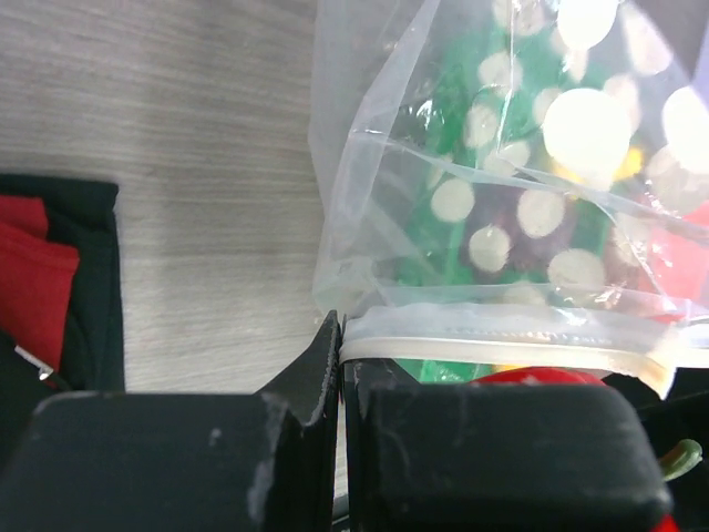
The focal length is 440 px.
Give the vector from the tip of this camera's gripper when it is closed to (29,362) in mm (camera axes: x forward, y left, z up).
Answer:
(38, 139, -23)

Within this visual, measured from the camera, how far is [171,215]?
0.835 feet

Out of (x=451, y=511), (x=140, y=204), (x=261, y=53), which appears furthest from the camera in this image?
(x=261, y=53)

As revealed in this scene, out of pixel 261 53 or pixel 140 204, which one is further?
pixel 261 53

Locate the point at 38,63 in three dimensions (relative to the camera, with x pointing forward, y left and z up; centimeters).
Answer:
(20.4, 15.0, 9.7)

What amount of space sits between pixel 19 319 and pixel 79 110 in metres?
0.11

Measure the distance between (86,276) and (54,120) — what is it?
0.08m

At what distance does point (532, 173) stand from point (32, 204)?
0.861 feet

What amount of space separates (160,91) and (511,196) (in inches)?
8.17

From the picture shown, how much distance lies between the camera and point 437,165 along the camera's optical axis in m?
0.26

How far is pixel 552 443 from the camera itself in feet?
0.10

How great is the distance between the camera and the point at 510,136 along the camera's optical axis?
266 mm

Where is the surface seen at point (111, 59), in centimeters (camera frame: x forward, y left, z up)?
(22.0, 12.5, 10.7)

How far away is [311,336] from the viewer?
0.33m

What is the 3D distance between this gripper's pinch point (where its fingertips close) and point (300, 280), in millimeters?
173

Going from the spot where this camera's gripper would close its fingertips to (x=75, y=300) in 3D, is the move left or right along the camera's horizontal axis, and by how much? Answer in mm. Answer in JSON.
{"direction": "left", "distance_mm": 137}

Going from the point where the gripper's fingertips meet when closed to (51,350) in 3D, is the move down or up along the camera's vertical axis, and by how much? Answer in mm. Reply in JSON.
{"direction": "down", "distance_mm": 22}

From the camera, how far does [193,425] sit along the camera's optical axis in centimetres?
3.2

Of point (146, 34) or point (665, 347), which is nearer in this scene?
point (665, 347)

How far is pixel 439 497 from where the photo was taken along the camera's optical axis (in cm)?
2.9

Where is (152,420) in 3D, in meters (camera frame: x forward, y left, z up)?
(0.032, 0.015, -0.011)

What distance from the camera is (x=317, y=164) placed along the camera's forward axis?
0.30 metres

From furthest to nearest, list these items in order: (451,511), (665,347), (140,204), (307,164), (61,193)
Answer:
(307,164)
(140,204)
(61,193)
(665,347)
(451,511)

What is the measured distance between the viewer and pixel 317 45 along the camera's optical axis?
280mm

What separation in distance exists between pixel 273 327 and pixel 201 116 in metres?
0.15

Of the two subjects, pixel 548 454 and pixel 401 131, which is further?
pixel 401 131
